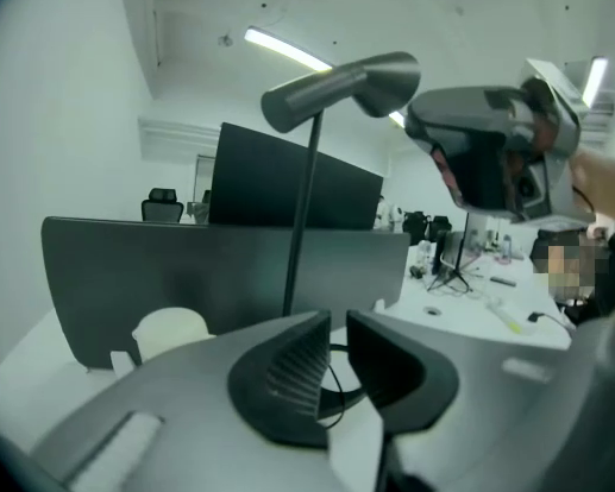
- the point at <368, 87> distance from viewpoint (metres): 0.197
- the pole at <300, 225> camera distance (metres): 0.215
- range to the point at <257, 156> (metres): 0.407
- the point at <189, 315> camera range (metres): 0.183
